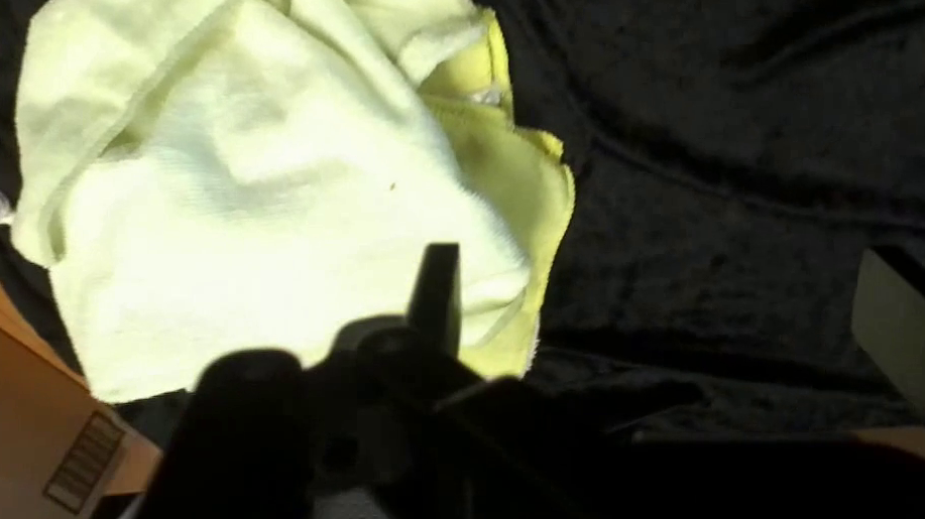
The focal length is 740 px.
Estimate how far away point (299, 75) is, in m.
0.311
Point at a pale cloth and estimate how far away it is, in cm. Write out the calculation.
Pixel: (245, 195)
Edges: (19, 157), (513, 122)
Apparent size = sqrt((513 - 19)^2 + (157 - 122)^2) = 495 px
Real size ≈ 22.0 cm
Distance from the camera = focal length * real size / apparent size = 740 * 22.0 / 495 = 32.9 cm
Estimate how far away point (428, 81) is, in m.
0.368
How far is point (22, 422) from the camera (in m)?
0.595
